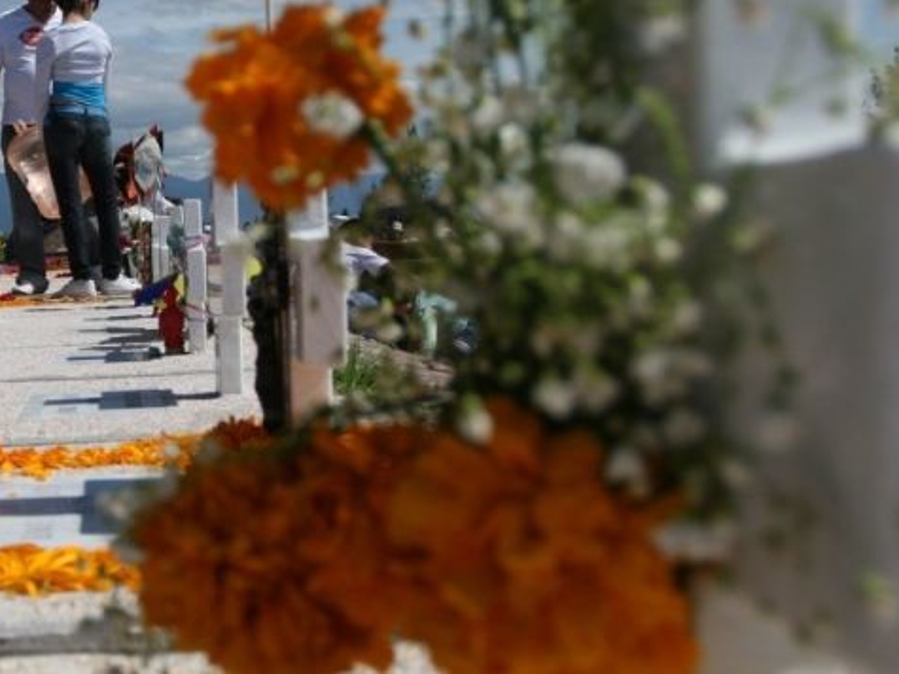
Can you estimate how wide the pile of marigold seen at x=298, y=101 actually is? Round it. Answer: about 0.1 meters
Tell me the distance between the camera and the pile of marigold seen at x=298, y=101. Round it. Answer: about 1.3 meters
